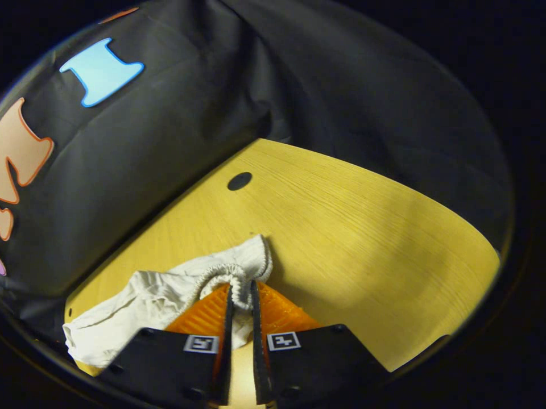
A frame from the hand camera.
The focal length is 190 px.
Prompt: I want the one farther from the camera, the tabletop at pixel (359, 226) or pixel (290, 84).
(A) pixel (290, 84)
(B) the tabletop at pixel (359, 226)
Response: (A)

Prompt: Is it pixel (135, 91) or pixel (115, 230) that's farther from the camera?
(A) pixel (135, 91)
(B) pixel (115, 230)
Response: (B)

Prompt: How far off is pixel (219, 187) from whoever took this picture?
(A) 363 millimeters
(B) 129 millimeters
(C) 182 millimeters
(D) 257 millimeters
Response: (A)

Prompt: Roughly how far is pixel (115, 230) from the tabletop at pixel (359, 226) in the actual scene?
(A) 1092 millimeters
(B) 515 millimeters
Response: (B)

Prompt: What's the depth to pixel (182, 98)?
(A) 174 millimeters
(B) 604 millimeters
(C) 325 millimeters
(D) 1124 millimeters
Response: (C)

